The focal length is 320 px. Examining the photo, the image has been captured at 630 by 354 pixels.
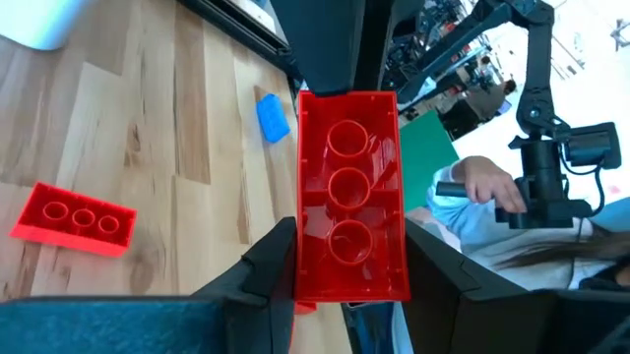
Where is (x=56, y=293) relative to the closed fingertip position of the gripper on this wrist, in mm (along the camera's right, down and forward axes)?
(-178, 54, 93)

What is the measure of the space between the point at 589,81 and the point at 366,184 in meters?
2.426

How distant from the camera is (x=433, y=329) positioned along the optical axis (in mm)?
70

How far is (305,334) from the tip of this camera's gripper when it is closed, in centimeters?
27.6

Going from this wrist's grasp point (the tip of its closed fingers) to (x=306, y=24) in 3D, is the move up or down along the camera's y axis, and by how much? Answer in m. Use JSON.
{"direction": "up", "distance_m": 0.063}

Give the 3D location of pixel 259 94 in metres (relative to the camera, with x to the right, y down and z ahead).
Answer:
(-0.094, -0.138, 0.517)

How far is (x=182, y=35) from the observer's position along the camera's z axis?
438 mm

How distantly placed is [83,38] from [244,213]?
239 millimetres

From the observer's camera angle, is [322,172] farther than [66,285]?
No

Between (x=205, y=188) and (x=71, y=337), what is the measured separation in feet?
1.035

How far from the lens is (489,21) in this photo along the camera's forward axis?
1.767ft

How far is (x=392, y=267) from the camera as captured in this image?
9.2 cm

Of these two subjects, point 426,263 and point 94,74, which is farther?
point 94,74

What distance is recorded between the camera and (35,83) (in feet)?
0.846

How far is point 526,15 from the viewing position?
0.520 metres

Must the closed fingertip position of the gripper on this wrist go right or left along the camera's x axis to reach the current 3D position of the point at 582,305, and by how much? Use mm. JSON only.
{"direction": "right", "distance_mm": 20}

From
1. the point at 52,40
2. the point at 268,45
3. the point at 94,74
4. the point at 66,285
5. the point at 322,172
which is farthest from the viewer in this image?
the point at 268,45

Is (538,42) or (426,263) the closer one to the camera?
(426,263)

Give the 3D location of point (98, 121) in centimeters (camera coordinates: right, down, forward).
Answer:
(-19.6, -5.3, 28.3)

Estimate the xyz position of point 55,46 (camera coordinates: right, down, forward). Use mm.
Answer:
(-229, -117, 276)

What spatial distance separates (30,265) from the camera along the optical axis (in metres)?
0.199

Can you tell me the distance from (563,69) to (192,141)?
2.345 meters

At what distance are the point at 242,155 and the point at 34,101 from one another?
0.680 feet

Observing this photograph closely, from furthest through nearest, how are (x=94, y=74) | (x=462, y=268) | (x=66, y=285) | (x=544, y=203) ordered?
(x=544, y=203) > (x=94, y=74) > (x=66, y=285) > (x=462, y=268)

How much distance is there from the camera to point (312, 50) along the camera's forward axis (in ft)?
0.304

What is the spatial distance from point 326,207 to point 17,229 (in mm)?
209

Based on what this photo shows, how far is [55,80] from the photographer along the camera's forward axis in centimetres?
27.1
